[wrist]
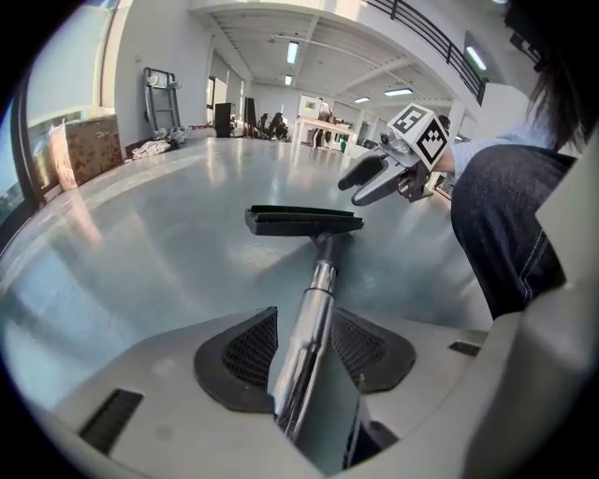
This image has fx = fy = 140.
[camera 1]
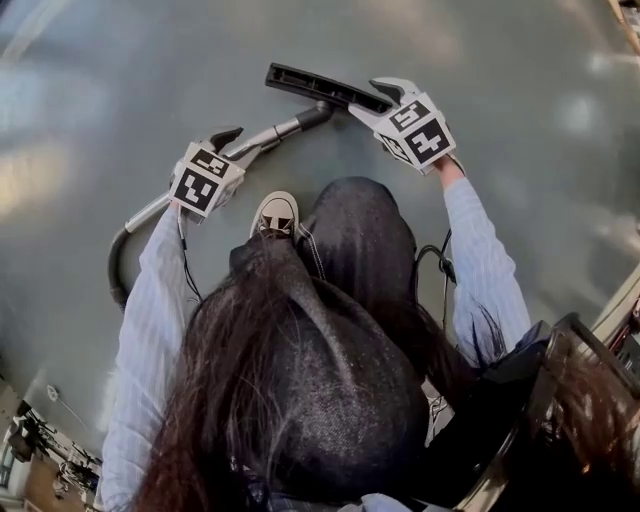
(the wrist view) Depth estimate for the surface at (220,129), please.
Roughly 99.7 inches

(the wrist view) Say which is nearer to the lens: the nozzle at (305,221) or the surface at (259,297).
The surface at (259,297)

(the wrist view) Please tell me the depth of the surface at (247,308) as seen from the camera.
Roughly 6.4 inches

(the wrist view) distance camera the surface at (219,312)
Roughly 5.9 inches

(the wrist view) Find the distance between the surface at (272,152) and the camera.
Roughly 41.0 inches

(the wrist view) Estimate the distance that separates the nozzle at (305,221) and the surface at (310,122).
Roughly 100.7 inches

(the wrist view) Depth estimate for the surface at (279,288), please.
Roughly 7.7 inches

